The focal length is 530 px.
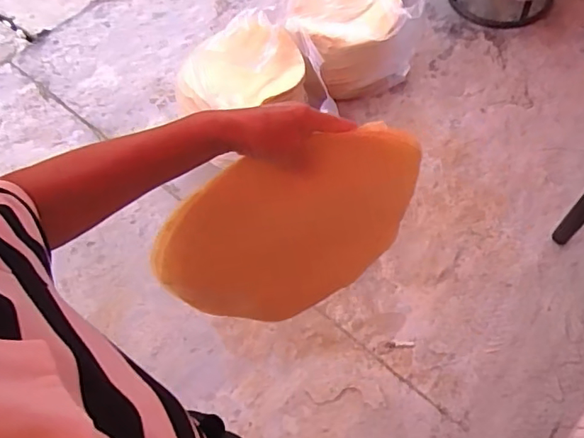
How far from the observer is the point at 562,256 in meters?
1.418

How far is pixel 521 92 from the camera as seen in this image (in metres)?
1.682

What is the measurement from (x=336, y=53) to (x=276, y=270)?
1.082 metres

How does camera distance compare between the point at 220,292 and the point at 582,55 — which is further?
the point at 582,55

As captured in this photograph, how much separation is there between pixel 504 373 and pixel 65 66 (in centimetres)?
174.8

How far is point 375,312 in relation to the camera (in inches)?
54.44

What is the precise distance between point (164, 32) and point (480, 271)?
4.612 ft

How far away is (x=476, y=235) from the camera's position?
1.474 metres

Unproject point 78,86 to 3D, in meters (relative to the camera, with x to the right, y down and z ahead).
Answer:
(-0.749, -0.466, 1.840)

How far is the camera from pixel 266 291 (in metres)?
0.681

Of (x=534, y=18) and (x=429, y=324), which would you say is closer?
(x=429, y=324)

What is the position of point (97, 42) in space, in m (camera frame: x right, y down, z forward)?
(-0.729, -0.660, 1.969)

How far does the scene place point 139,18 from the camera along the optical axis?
199.1cm

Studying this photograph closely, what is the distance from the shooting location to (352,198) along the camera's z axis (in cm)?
60.7

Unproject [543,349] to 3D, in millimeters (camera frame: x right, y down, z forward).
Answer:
(626, 325, 1306)

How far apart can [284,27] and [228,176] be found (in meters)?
1.128

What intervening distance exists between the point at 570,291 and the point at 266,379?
0.816m

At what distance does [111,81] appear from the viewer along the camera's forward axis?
1877 mm

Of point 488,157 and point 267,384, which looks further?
point 488,157

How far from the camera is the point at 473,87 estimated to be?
174.0cm

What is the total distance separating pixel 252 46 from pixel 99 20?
29.83 inches

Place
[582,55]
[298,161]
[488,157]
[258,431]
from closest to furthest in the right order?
[298,161] → [258,431] → [488,157] → [582,55]

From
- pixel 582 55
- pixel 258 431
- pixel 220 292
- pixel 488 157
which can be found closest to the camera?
pixel 220 292
